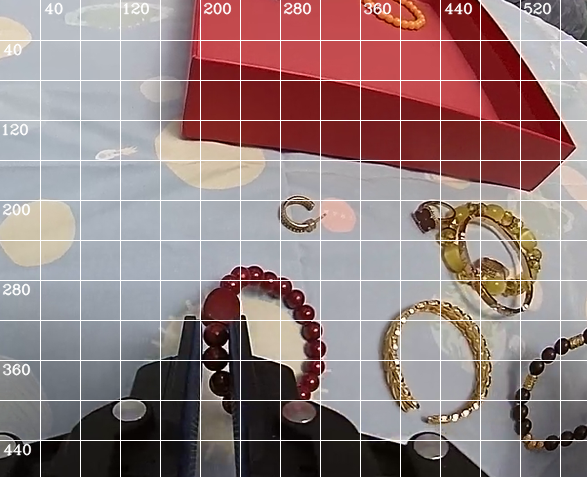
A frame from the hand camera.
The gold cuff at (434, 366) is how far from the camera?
around 185 mm

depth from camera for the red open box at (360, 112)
around 196 mm

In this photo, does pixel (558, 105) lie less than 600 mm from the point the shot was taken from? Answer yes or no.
yes

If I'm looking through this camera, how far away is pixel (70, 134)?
around 185 mm

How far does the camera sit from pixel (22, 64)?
around 197 mm

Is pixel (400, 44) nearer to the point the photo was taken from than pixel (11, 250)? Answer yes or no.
no

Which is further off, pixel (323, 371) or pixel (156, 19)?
pixel (156, 19)

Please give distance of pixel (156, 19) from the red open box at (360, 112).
around 158 mm

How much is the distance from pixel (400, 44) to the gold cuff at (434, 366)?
around 251 mm

